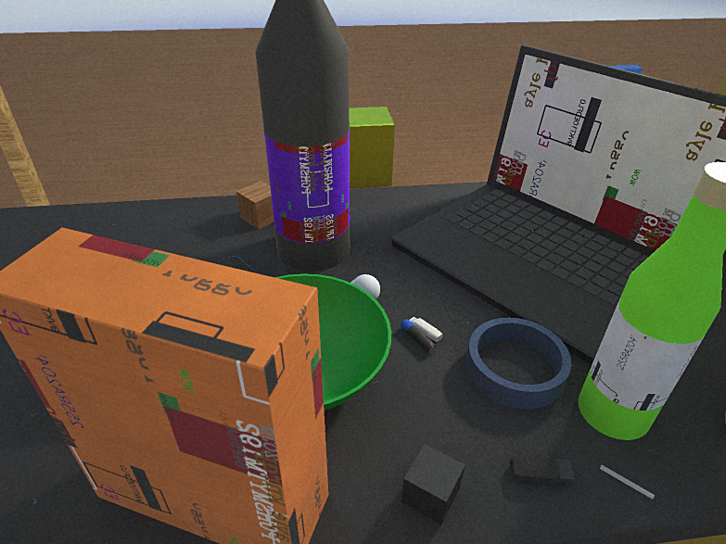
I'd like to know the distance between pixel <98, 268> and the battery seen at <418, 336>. I get 31.4 centimetres.
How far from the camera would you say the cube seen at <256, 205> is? That's 65.4 centimetres.
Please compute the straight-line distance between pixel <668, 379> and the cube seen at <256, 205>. roughly 47.3 centimetres
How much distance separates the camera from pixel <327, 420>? Close to 45.1 centimetres.
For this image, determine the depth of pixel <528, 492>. It's about 40.3 centimetres away.
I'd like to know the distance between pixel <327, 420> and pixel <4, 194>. It's about 243.9 centimetres.
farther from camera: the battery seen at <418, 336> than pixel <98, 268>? yes
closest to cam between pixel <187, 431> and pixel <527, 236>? Pixel <187, 431> is in front.
